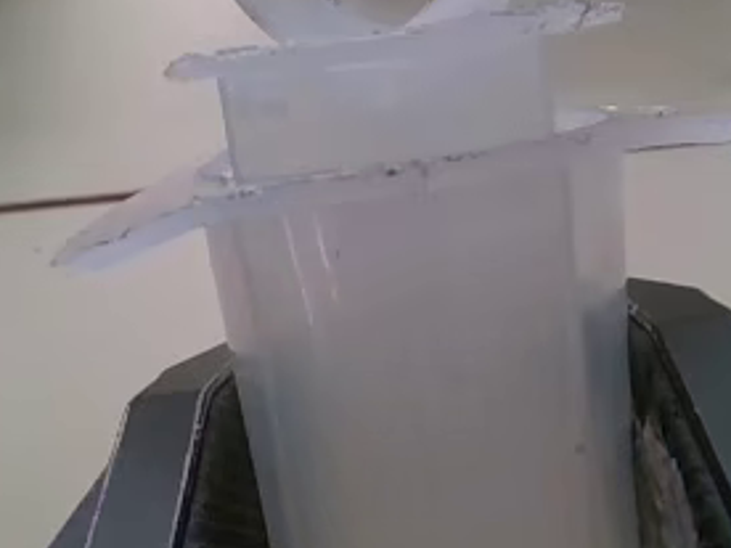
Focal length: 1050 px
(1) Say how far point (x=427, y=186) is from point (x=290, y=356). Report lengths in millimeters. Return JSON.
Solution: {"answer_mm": 17}
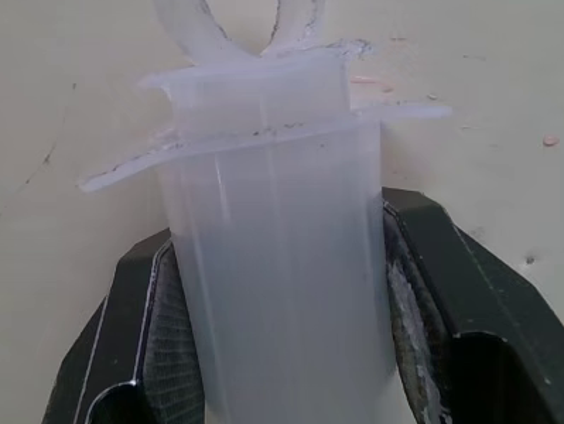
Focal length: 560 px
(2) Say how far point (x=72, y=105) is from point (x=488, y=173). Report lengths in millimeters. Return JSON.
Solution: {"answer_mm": 81}
